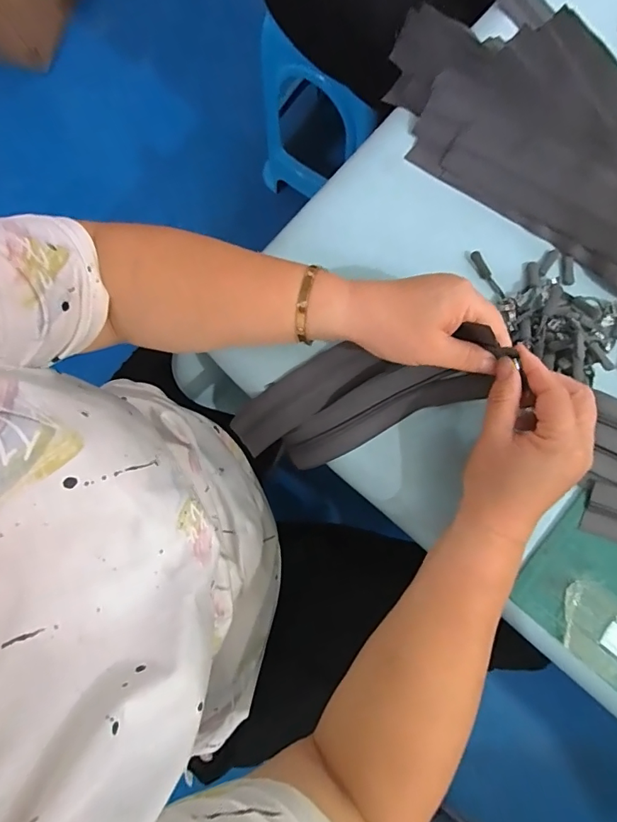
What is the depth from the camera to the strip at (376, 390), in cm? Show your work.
Edge pixels: (240, 441), (495, 337)
Actual size across the view ≈ 21.8 cm
Size in the image = sqrt((495 - 240)^2 + (441 - 337)^2) = 275 px
Focal length ≈ 450 px
Distance = focal length * actual size / size in the image = 450 * 21.8 / 275 = 35.7 cm
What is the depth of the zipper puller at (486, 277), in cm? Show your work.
Edge pixels: (473, 251), (502, 299)
Actual size across the view ≈ 4.8 cm
Size in the image = sqrt((502 - 473)^2 + (299 - 251)^2) = 56 px
Distance = focal length * actual size / size in the image = 450 * 4.8 / 56 = 38.6 cm
